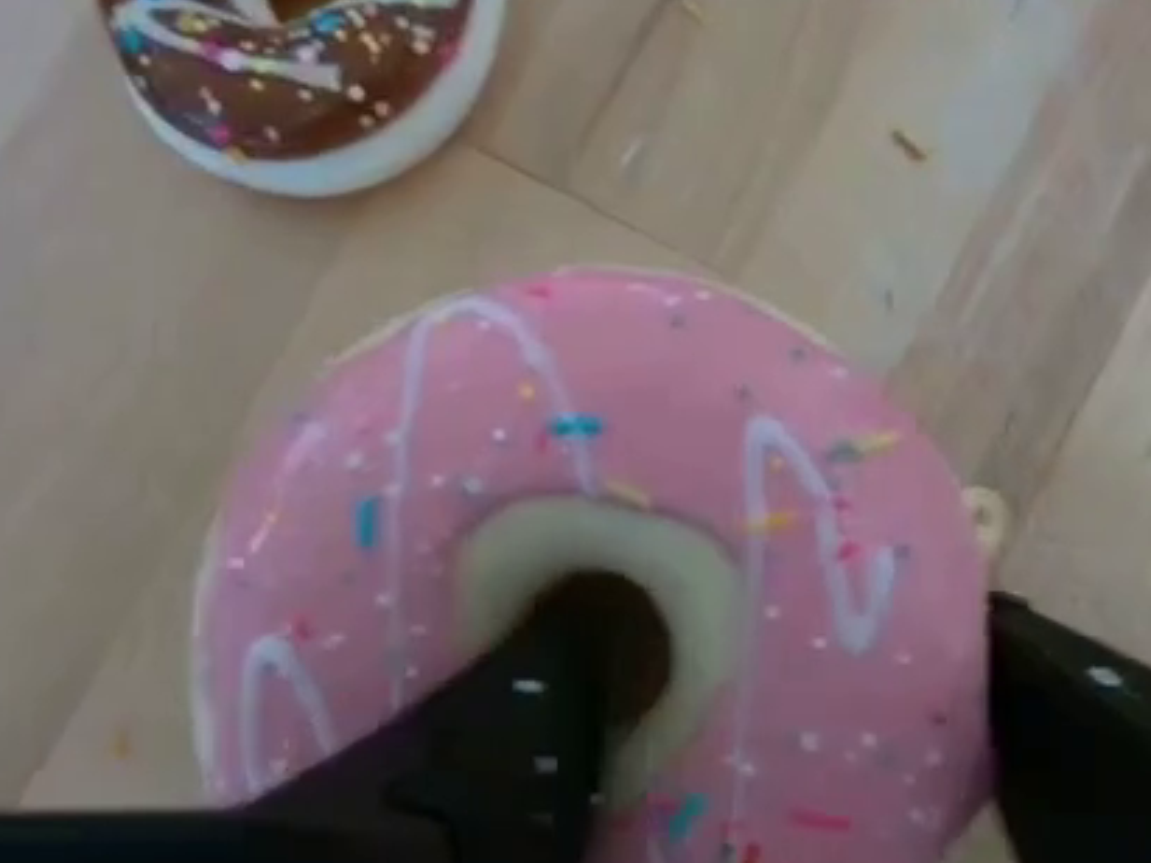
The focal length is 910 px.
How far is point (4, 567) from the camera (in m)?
0.112
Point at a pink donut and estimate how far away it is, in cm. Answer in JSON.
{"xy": [609, 609], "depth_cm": 9.1}
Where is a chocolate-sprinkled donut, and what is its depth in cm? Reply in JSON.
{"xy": [301, 46], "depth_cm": 10.0}
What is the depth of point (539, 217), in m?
0.115
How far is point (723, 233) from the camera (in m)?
0.115
